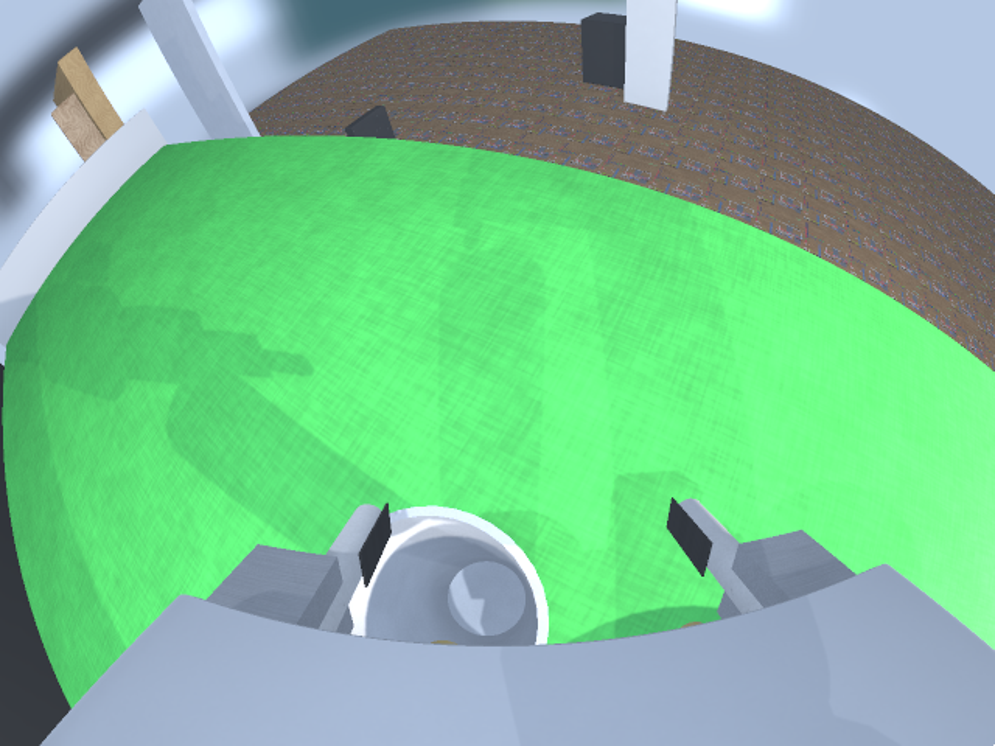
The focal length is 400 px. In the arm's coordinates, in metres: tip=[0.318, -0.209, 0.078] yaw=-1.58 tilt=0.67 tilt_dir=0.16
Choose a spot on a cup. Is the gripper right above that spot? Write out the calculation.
Cup: at (450, 585)
Spot straight below the gripper: (542, 545)
Offset right in the picture ~ -0.051 m
Offset up in the picture ~ -0.021 m
Picture right, in the arm's axes = (cos(yaw), sin(yaw)) = (cos(-1.58), sin(-1.58)) = (-0.009, -1.000)
Picture up, in the arm's axes = (-sin(yaw), cos(yaw)) = (1.000, -0.009)
Move = offset right * picture right + offset up * picture up = -0.051 * (-0.009, -1.000) + (-0.021) * (1.000, -0.009) = (-0.021, 0.051) m
New position = tip + move = (0.318, -0.209) + (-0.021, 0.051) = (0.297, -0.158) m
Length of the move = sqrt((-0.021)**2 + 0.051**2) = 0.055 m
Lined up (within 0.02 m)? 0.055 >= 0.02, so no
